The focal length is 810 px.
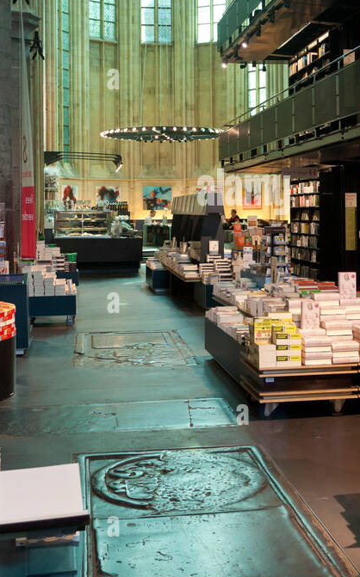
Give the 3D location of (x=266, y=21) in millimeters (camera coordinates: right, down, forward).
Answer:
(1840, -5703, 16846)

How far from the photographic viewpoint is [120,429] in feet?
21.3

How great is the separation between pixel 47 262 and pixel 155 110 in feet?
78.4

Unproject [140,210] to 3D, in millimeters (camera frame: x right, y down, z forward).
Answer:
(-1824, -3709, 38128)

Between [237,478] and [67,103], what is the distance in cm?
3230

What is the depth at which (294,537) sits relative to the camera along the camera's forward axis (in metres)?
4.21

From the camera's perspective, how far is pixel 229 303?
10857 mm

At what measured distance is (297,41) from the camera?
19.1 m

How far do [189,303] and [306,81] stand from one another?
16.1ft

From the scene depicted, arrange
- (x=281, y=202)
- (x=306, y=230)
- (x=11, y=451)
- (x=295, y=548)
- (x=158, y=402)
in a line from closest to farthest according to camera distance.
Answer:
(x=295, y=548) < (x=11, y=451) < (x=158, y=402) < (x=306, y=230) < (x=281, y=202)

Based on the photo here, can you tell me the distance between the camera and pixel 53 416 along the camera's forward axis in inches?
276

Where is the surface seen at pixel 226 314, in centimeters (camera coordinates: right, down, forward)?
(52, 28, 889)

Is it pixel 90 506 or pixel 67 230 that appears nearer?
pixel 90 506

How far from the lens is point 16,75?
14.4 meters

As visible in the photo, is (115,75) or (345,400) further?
(115,75)

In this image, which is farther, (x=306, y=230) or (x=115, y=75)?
(x=115, y=75)

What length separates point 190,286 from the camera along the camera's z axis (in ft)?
54.0

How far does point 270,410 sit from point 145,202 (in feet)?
102

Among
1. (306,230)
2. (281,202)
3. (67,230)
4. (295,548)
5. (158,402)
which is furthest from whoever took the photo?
(281,202)

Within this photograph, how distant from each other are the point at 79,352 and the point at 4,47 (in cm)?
489

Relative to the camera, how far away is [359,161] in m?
14.4

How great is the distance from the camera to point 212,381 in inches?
325

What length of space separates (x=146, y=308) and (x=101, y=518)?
10.3m
